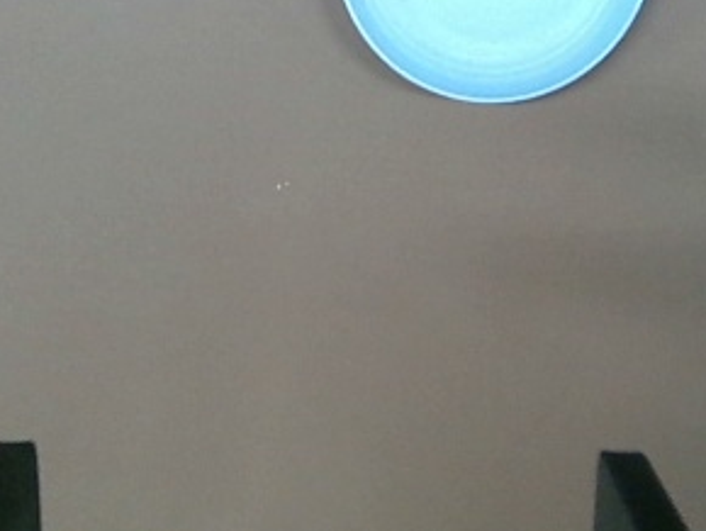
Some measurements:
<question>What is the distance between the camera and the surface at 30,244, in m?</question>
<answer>Approximately 0.676 meters.</answer>
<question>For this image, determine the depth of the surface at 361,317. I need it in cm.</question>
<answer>Approximately 67.4 centimeters.</answer>
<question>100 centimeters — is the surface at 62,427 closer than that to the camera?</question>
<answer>Yep.</answer>
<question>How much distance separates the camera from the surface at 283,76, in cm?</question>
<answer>Approximately 62.5 centimeters.</answer>
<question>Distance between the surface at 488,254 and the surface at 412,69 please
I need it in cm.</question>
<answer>Approximately 14.2 centimeters.</answer>
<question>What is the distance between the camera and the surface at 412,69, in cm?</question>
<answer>Approximately 59.6 centimeters.</answer>
